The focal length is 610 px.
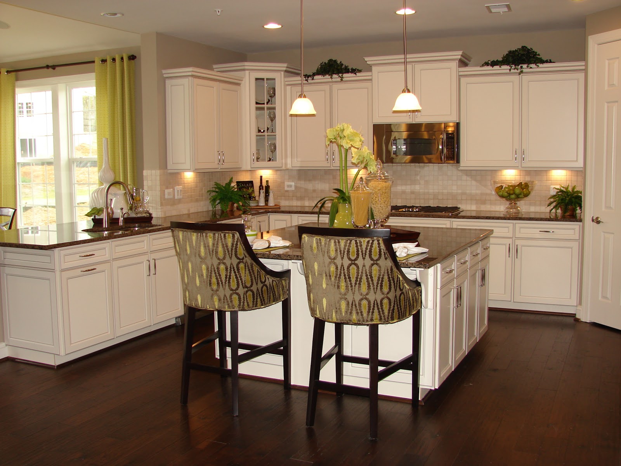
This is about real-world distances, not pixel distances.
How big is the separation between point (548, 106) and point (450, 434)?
370cm

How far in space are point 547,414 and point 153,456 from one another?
2.10 meters

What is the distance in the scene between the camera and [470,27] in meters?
5.78

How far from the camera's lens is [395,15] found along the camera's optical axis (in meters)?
5.32

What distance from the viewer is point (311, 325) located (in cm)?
363

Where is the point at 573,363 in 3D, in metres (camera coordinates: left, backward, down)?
(-1.80, -4.19, 0.90)

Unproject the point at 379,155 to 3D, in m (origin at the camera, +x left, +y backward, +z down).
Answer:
(-0.71, -6.27, -0.80)

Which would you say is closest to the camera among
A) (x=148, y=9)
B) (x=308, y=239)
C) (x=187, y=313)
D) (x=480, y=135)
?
(x=308, y=239)

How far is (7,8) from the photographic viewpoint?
529 cm

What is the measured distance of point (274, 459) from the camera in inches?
112

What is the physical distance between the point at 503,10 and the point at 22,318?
444cm

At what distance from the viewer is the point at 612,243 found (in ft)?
16.4

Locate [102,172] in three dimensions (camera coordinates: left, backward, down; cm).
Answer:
(181, -531, -53)

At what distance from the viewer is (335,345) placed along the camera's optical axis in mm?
3420

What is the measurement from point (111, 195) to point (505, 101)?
3730 millimetres

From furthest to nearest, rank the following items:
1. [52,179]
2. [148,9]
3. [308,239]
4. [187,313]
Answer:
[52,179]
[148,9]
[187,313]
[308,239]

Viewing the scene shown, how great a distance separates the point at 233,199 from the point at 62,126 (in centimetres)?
277

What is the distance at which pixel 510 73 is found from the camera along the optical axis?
5.76 meters

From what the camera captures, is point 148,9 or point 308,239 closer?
point 308,239

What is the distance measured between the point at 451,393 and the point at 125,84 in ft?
16.6

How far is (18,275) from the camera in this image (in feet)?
13.8

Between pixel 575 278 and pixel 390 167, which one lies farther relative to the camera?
pixel 390 167

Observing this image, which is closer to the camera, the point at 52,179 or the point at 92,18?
the point at 92,18
